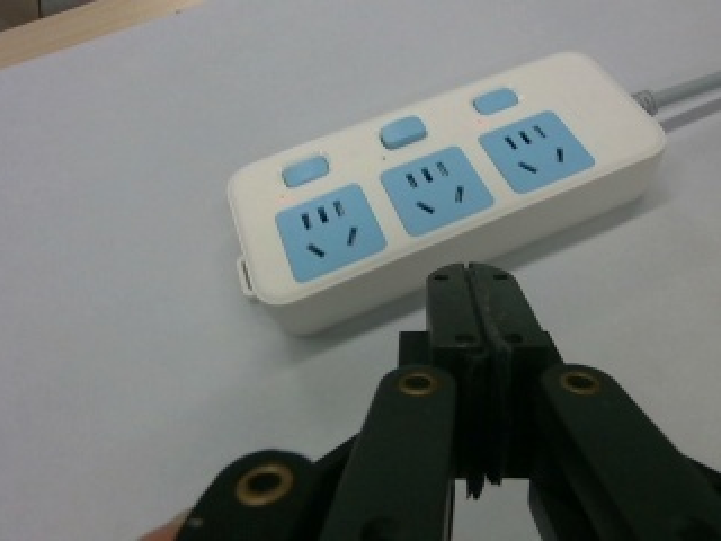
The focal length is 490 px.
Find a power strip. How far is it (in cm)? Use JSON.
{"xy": [435, 185], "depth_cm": 18.3}
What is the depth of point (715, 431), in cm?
16.0
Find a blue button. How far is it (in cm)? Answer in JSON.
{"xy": [402, 131], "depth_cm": 19.7}
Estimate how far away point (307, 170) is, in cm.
19.4
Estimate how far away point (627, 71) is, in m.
0.255
